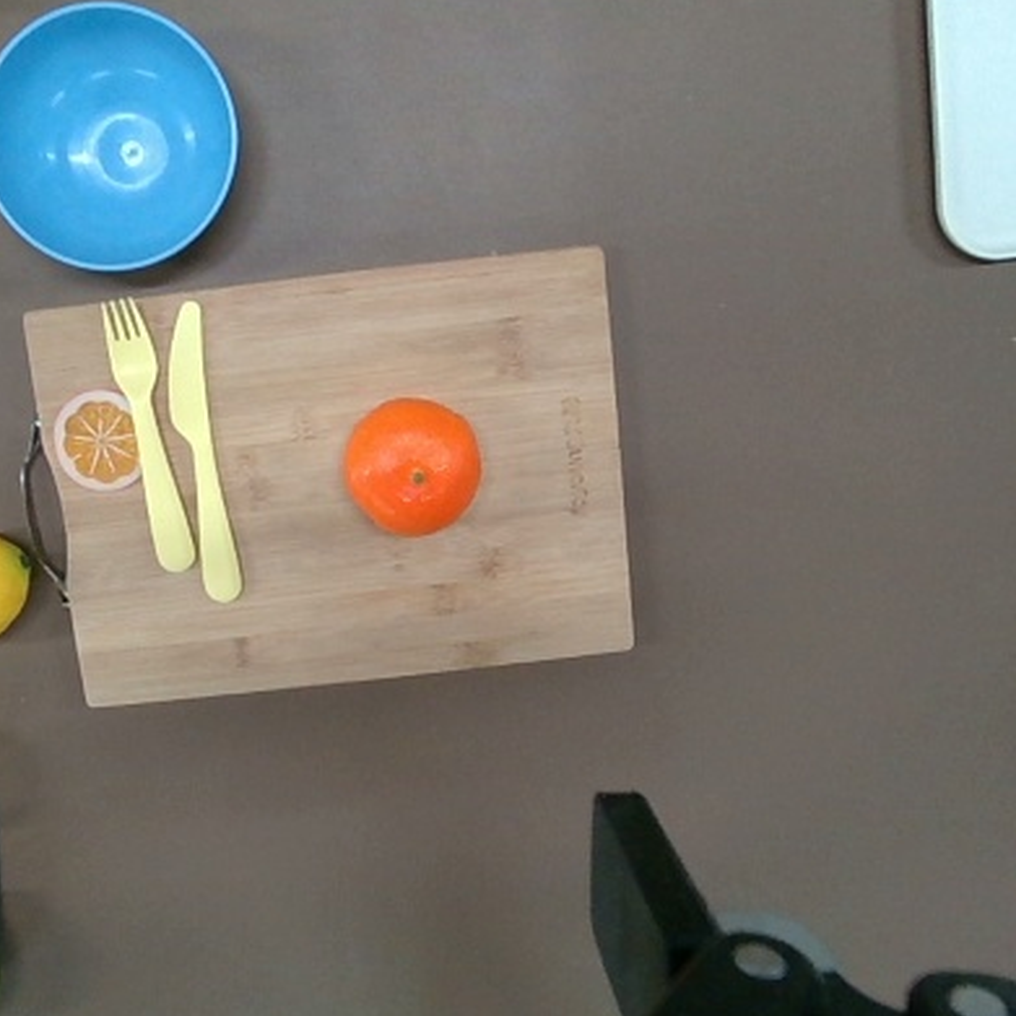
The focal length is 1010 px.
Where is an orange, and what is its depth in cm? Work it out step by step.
Location: (411, 463)
Edge pixels: (344, 467), (482, 467)
Apparent size = 482 − 344 = 138 px
Real size ≈ 7.3 cm
Distance from the camera = focal length × real size / apparent size = 1010 × 7.3 / 138 = 53.4 cm
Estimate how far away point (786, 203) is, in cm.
57.8
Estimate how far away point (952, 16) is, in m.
0.56
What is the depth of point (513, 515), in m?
0.59
